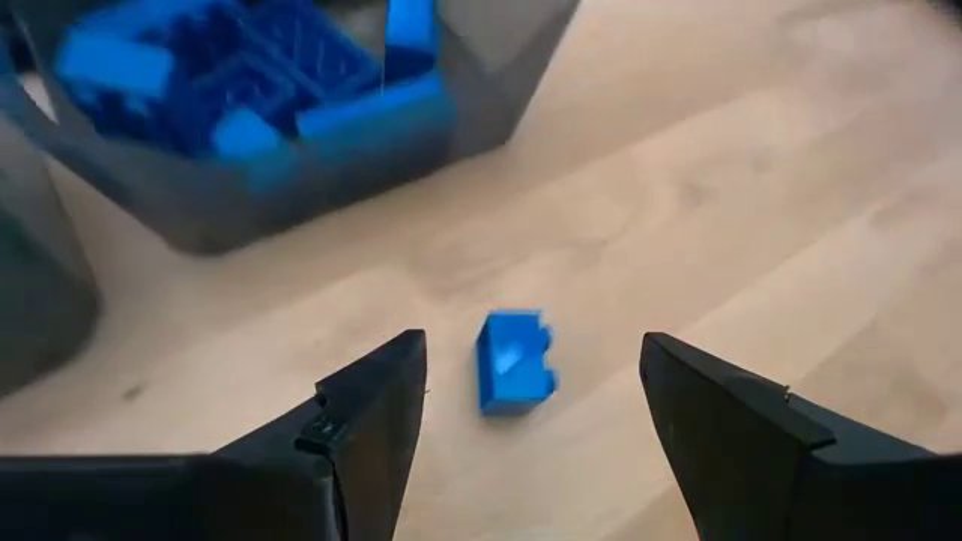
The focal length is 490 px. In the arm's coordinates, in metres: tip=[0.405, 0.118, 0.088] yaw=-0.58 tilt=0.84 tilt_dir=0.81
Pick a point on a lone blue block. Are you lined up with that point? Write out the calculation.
Lone blue block: at (513, 361)
Where the gripper would land if it went straight down: (463, 429)
Offset right in the image ≈ 0.013 m
Offset up in the image ≈ 0.019 m
Image right, in the arm's axes = (cos(yaw), sin(yaw)) = (cos(-0.58), sin(-0.58)) = (0.836, -0.548)
Image up, in the arm's axes = (-sin(yaw), cos(yaw)) = (0.548, 0.836)
Move = offset right × image right + offset up × image up = 0.013 × (0.836, -0.548) + 0.019 × (0.548, 0.836) = (0.021, 0.009) m
Target = tip + move = (0.405, 0.118) + (0.021, 0.009) = (0.426, 0.127) m
Length of the move = √(0.021² + 0.009²) = 0.023 m
Lined up (within 0.02 m)? 0.023 ≥ 0.02, so no
